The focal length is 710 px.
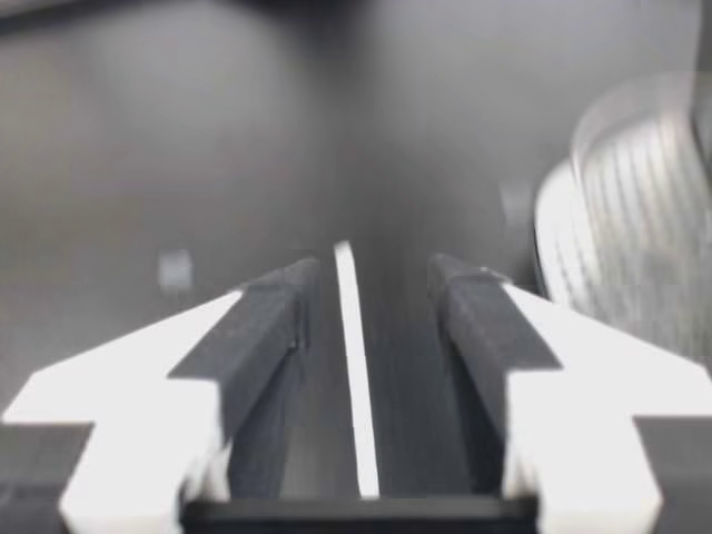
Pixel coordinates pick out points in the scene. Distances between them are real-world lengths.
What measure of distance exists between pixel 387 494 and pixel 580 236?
164 millimetres

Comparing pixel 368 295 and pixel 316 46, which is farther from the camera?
pixel 316 46

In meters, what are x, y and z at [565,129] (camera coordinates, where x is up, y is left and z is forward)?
(0.098, -0.141, 0.468)

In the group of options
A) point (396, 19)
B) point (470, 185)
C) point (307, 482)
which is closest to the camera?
point (307, 482)

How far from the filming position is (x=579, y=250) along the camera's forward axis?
1.198ft

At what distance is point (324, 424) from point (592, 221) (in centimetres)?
17.6

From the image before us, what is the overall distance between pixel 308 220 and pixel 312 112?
11.0cm

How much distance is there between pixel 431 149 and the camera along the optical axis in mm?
480

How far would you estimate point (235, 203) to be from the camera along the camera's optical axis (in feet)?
1.57

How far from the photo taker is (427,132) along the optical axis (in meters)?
0.49

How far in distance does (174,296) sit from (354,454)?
0.16 m

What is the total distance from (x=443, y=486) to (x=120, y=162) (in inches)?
13.41

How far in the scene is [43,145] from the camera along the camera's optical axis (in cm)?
55.2

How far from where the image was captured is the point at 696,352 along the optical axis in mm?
322

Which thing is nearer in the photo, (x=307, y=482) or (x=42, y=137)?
(x=307, y=482)

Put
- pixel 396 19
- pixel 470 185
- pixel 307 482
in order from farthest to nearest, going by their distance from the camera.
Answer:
pixel 396 19, pixel 470 185, pixel 307 482

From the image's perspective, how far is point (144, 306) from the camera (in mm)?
434

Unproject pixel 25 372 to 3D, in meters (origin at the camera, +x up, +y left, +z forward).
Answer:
(-0.056, 0.193, 0.417)

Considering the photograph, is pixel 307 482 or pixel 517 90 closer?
pixel 307 482

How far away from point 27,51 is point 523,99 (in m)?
0.45

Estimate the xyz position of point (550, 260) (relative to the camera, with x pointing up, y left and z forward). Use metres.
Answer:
(0.008, -0.101, 0.364)

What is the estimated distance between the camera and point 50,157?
541 millimetres

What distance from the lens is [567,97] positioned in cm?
48.4
